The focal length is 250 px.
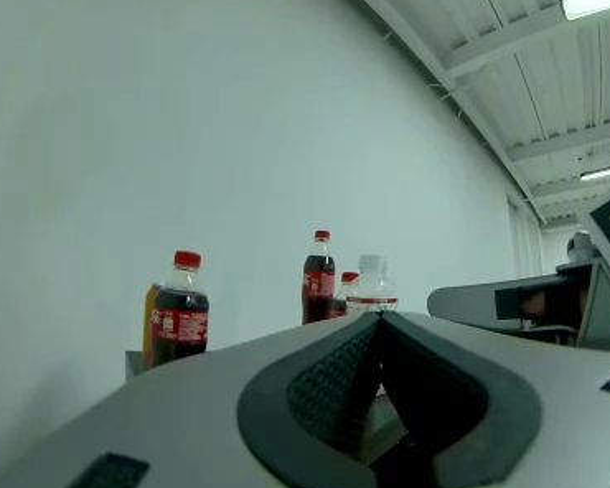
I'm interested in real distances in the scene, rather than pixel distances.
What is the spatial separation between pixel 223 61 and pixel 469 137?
234.4cm

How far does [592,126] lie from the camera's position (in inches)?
55.58

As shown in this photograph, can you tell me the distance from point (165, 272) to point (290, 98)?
0.718 metres

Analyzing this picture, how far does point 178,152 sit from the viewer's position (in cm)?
65.6

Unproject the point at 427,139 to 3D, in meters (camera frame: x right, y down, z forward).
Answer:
(0.816, -0.701, 1.443)

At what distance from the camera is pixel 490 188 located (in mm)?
2232

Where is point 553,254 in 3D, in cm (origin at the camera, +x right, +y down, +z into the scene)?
(517.1, 53.0, 374.1)

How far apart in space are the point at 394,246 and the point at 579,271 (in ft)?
3.604

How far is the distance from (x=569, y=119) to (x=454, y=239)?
219.4 centimetres

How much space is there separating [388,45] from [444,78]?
1.747 feet

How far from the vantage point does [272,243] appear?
31.95 inches

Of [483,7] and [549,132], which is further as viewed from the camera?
[549,132]

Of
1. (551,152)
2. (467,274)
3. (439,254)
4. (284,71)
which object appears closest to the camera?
(284,71)

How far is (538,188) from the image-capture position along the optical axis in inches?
123.48

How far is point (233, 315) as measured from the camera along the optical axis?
728mm

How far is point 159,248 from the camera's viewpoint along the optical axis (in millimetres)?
630

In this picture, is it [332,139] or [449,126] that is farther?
[449,126]

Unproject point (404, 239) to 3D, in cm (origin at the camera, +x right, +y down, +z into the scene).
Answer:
(49.9, -0.9, 120.5)

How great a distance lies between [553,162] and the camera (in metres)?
2.338

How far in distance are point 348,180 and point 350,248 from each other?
0.283 meters

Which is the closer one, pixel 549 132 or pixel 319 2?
pixel 319 2

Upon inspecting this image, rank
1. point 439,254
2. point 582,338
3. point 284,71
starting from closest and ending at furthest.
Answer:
point 582,338 → point 284,71 → point 439,254

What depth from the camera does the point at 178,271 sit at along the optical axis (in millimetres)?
280
